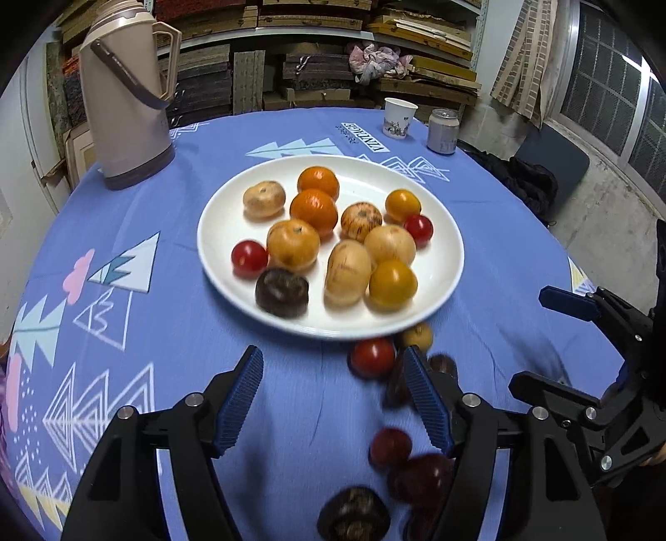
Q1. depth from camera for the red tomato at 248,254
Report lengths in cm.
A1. 19.0 centimetres.

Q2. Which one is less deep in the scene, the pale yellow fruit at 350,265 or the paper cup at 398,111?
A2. The pale yellow fruit.

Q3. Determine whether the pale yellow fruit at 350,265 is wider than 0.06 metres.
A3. No.

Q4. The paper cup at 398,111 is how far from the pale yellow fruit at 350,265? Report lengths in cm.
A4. 44.1 centimetres.

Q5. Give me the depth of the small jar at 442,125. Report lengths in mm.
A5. 403 millimetres.

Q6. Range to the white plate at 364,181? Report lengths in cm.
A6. 31.3 centimetres.

